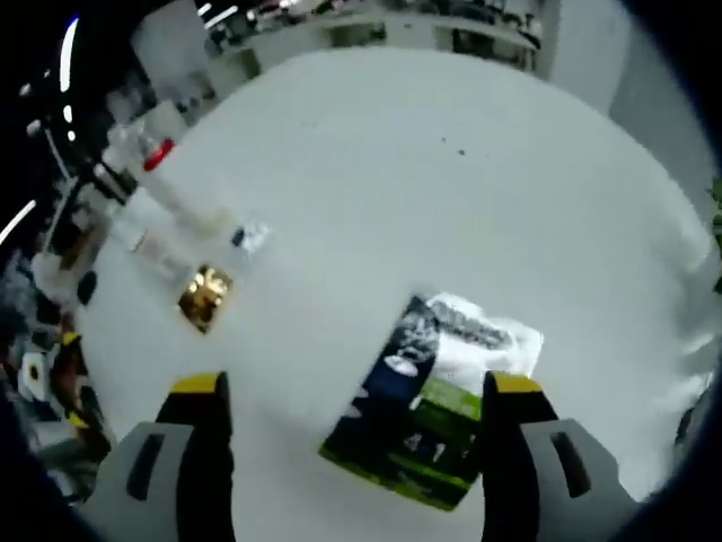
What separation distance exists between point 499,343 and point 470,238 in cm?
10.4

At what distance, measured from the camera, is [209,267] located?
0.25 m

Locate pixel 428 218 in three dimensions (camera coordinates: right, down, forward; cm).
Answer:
(7.1, -5.2, 23.2)

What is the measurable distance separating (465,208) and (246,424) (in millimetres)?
305

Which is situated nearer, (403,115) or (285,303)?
(285,303)

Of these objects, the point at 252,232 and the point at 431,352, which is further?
the point at 252,232

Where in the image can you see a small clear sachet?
[251,238]

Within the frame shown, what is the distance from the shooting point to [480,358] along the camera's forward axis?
16.7 cm

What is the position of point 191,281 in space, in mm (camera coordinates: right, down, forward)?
(-206, 14, 244)

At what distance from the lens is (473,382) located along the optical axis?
0.16 m

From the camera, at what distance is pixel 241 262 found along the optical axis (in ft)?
0.80

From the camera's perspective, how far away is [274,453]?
0.15 meters

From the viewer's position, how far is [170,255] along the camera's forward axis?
0.894 ft

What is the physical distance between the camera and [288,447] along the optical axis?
15.7 centimetres

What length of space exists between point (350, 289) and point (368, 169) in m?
0.15

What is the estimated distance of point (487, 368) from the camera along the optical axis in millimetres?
161

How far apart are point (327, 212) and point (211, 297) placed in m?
0.16

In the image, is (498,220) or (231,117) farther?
(231,117)
